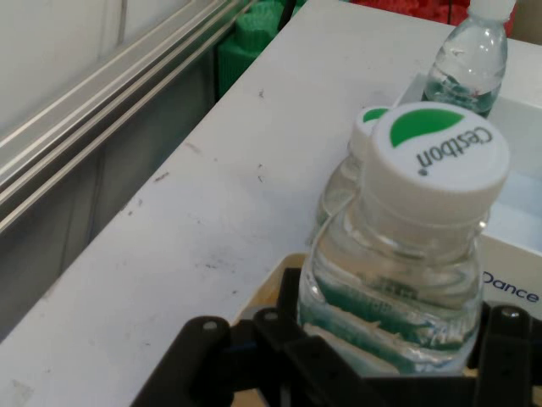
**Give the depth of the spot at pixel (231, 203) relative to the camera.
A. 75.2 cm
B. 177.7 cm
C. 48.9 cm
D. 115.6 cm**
C

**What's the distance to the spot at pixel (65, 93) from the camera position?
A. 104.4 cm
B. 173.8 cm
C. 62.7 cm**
C

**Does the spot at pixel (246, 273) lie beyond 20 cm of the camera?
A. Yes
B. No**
A

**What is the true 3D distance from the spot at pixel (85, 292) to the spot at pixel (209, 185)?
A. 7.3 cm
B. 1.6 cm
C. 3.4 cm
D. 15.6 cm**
D

